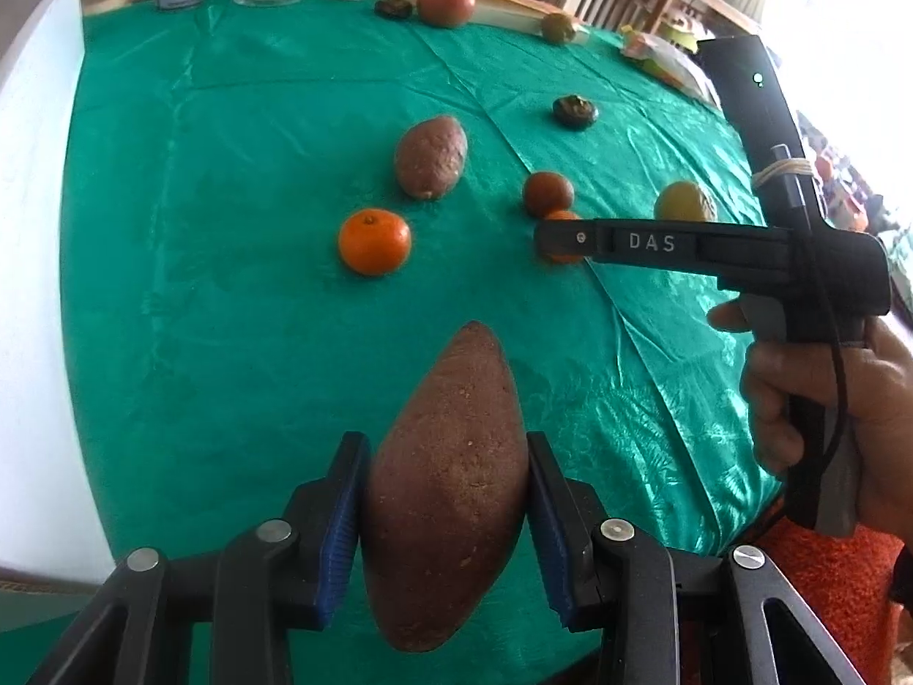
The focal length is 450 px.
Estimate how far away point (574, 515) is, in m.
0.083
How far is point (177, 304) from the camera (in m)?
0.179
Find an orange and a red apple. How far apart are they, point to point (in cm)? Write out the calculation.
Orange: at (372, 238), depth ≈ 20.0 cm
Red apple: at (445, 3), depth ≈ 41.5 cm
Difference across the image ≈ 32.8 cm
Depth difference = 41.5 - 20.0 = 21.5 cm
Distance = √(difference across the image² + depth difference²) = √(32.8² + 21.5²) = 39.2 cm
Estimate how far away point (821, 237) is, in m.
0.112
